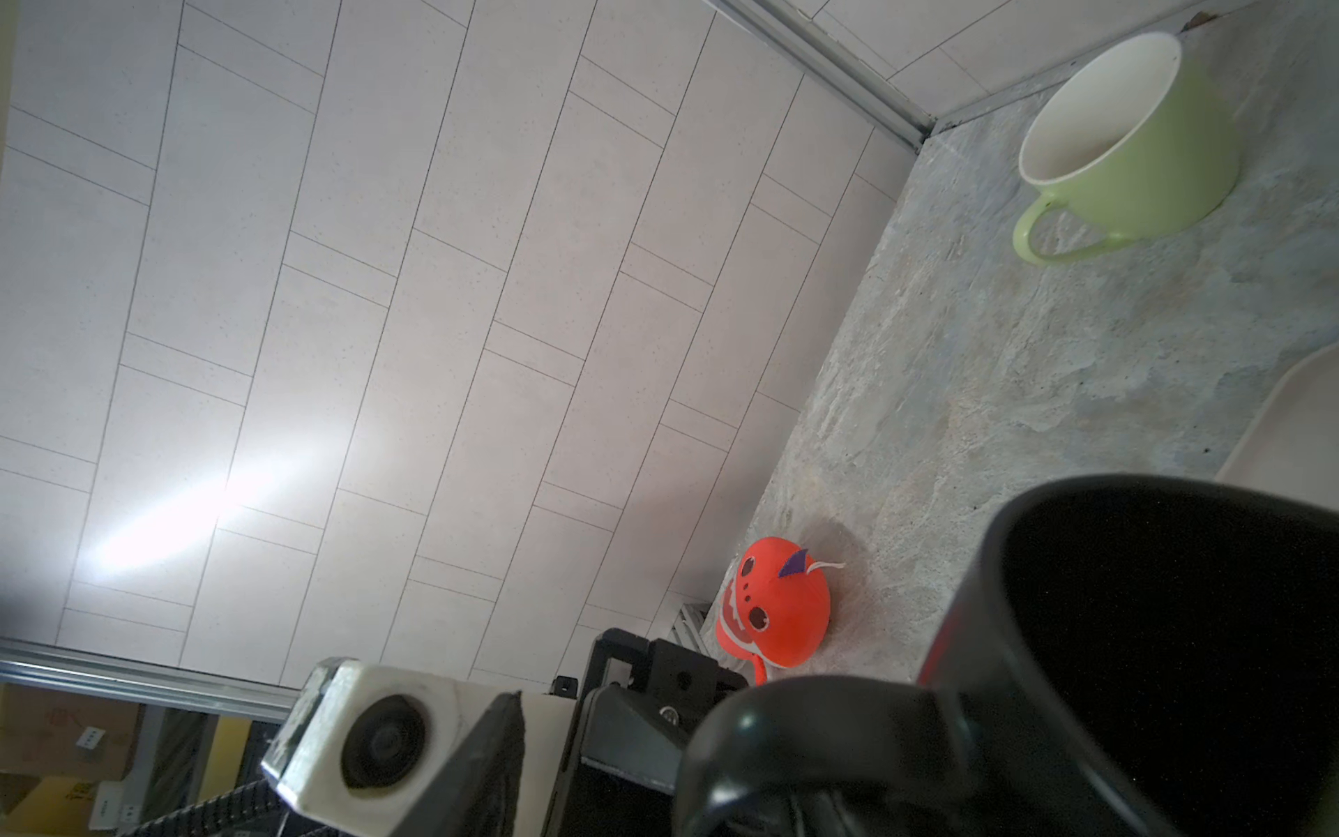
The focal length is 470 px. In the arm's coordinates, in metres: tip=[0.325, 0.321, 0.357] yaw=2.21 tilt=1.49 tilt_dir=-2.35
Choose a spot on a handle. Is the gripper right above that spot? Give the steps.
Handle: pixel (1048, 201)
Spot straight below the gripper: right of the image
Gap right in the image ≈ 0.161 m (measured in the arm's xy plane; from this camera angle, the point appears left of the landing spot)
Gap up in the image ≈ 0.302 m
Image right, in the arm's axes = (cos(yaw), sin(yaw)) = (cos(2.21), sin(2.21)) = (-0.597, 0.803)
Image up, in the arm's axes = (-sin(yaw), cos(yaw)) = (-0.803, -0.597)
Move = gap right * image right + gap up * image up = 0.161 * (-0.597, 0.803) + 0.302 * (-0.803, -0.597) = (-0.339, -0.051) m
New position = tip + move = (0.325, 0.321) + (-0.339, -0.051) = (-0.014, 0.270) m
Distance to move = sqrt((-0.339)^2 + (-0.051)^2) = 0.343 m
Lined up (within 0.02 m)? 0.343 >= 0.02, so no
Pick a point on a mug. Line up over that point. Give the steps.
Mug: pixel (1132, 146)
Spot straight below the gripper: right of the image
Gap right in the image ≈ 0.194 m (measured in the arm's xy plane; from this camera angle, the point appears left of the landing spot)
Gap up in the image ≈ 0.272 m
Image right, in the arm's axes = (cos(yaw), sin(yaw)) = (cos(2.21), sin(2.21)) = (-0.597, 0.803)
Image up, in the arm's axes = (-sin(yaw), cos(yaw)) = (-0.803, -0.597)
Move = gap right * image right + gap up * image up = 0.194 * (-0.597, 0.803) + 0.272 * (-0.803, -0.597) = (-0.334, -0.007) m
New position = tip + move = (0.325, 0.321) + (-0.334, -0.007) = (-0.009, 0.314) m
Distance to move = sqrt((-0.334)^2 + (-0.007)^2) = 0.334 m
Lined up before the move (within 0.02 m)? 0.334 >= 0.02, so no
